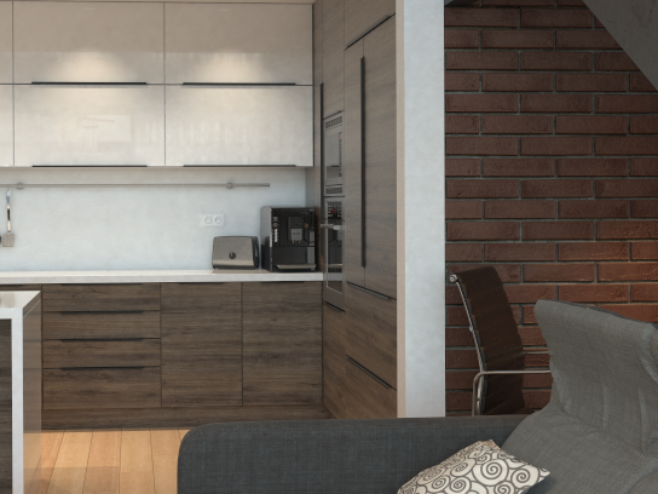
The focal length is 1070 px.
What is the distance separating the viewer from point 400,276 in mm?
4294

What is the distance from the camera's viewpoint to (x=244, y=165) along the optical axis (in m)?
6.17

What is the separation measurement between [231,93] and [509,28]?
7.41ft

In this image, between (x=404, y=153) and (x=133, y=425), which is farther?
(x=133, y=425)

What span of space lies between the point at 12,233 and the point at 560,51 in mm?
3472

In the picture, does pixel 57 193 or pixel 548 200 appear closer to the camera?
pixel 548 200

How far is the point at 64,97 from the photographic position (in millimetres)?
5975

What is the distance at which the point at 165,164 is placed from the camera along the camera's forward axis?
20.1ft

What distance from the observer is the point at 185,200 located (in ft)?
21.1

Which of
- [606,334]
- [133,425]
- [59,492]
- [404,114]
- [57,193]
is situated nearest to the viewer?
[606,334]

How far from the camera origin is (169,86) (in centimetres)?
608

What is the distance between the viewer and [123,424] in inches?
232

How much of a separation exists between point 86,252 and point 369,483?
3838 mm

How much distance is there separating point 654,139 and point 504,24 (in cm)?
76

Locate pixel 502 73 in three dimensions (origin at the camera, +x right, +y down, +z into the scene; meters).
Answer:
(0.67, -0.68, 4.27)

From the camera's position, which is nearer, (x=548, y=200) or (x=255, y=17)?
(x=548, y=200)

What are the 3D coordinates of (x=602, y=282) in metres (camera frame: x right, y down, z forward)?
(1.08, 0.14, 4.39)

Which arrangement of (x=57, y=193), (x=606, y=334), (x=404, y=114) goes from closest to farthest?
(x=606, y=334) < (x=404, y=114) < (x=57, y=193)

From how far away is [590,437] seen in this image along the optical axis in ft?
8.55

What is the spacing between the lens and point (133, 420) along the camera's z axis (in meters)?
5.90

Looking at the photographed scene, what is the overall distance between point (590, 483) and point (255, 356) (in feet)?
12.0

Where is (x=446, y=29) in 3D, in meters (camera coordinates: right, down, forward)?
(0.46, -0.85, 4.22)

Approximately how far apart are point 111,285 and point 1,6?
171cm
